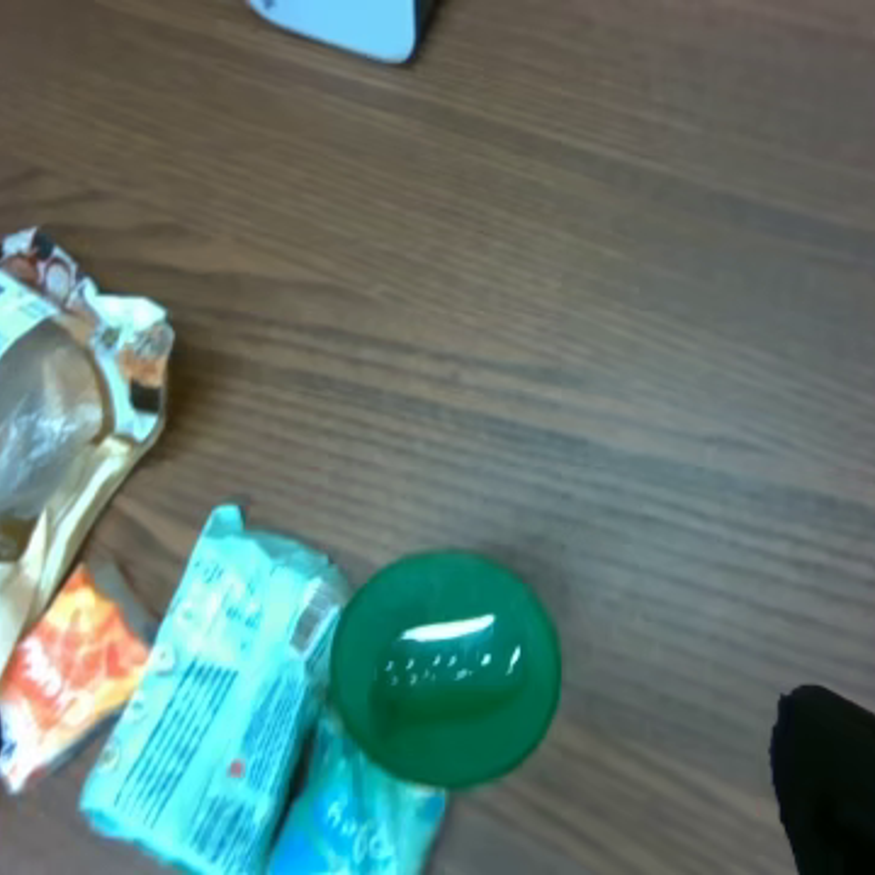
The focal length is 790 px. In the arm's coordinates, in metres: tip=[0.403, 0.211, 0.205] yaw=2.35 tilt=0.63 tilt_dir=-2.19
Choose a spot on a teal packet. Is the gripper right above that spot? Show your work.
Teal packet: at (360, 830)
Where the gripper would land: (457, 648)
Error right in the image ≈ -0.034 m
Error up in the image ≈ -0.063 m
Image right, in the arm's axes = (cos(yaw), sin(yaw)) = (cos(2.35), sin(2.35)) = (-0.703, 0.711)
Image up, in the arm's axes = (-sin(yaw), cos(yaw)) = (-0.711, -0.703)
Move = error right · image right + error up · image up = -0.034 · (-0.703, 0.711) + (-0.063) · (-0.711, -0.703) = (0.069, 0.020) m
New position = tip + move = (0.403, 0.211) + (0.069, 0.020) = (0.472, 0.231) m
Distance to move = √(0.069² + 0.020²) = 0.072 m
Lined up (within 0.02 m)? 0.072 ≥ 0.02, so no
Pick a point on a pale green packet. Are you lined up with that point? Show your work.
Pale green packet: at (188, 781)
Where the gripper would land: (457, 648)
Error right in the image ≈ -0.097 m
Error up in the image ≈ -0.052 m
Image right, in the arm's axes = (cos(yaw), sin(yaw)) = (cos(2.35), sin(2.35)) = (-0.703, 0.711)
Image up, in the arm's axes = (-sin(yaw), cos(yaw)) = (-0.711, -0.703)
Move = error right · image right + error up · image up = -0.097 · (-0.703, 0.711) + (-0.052) · (-0.711, -0.703) = (0.105, -0.032) m
New position = tip + move = (0.403, 0.211) + (0.105, -0.032) = (0.508, 0.179) m
Distance to move = √(0.105² + (-0.032)²) = 0.110 m
Lined up (within 0.02 m)? 0.110 ≥ 0.02, so no
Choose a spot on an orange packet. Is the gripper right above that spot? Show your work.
Orange packet: at (78, 657)
Where the gripper would land: (457, 648)
Error right in the image ≈ -0.144 m
Error up in the image ≈ -0.011 m
Image right, in the arm's axes = (cos(yaw), sin(yaw)) = (cos(2.35), sin(2.35)) = (-0.703, 0.711)
Image up, in the arm's axes = (-sin(yaw), cos(yaw)) = (-0.711, -0.703)
Move = error right · image right + error up · image up = -0.144 · (-0.703, 0.711) + (-0.011) · (-0.711, -0.703) = (0.109, -0.095) m
New position = tip + move = (0.403, 0.211) + (0.109, -0.095) = (0.512, 0.116) m
Distance to move = √(0.109² + (-0.095)²) = 0.145 m
Lined up (within 0.02 m)? 0.145 ≥ 0.02, so no
